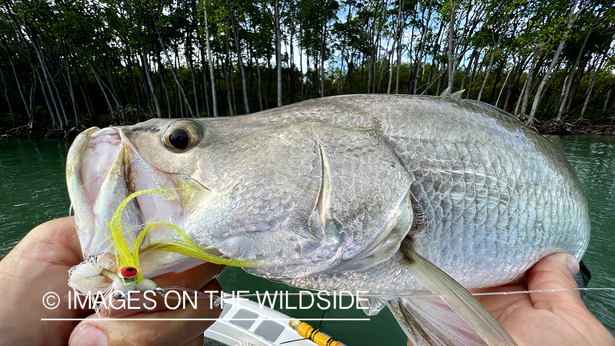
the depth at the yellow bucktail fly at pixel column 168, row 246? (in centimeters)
~18.1 cm

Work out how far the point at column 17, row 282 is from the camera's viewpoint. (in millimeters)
~184 mm

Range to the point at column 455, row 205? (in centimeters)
~25.4 cm

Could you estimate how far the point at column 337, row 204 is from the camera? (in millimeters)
~212 mm

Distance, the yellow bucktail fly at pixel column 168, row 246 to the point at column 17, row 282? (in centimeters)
~8.8 cm

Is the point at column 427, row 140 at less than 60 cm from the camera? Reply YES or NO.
YES

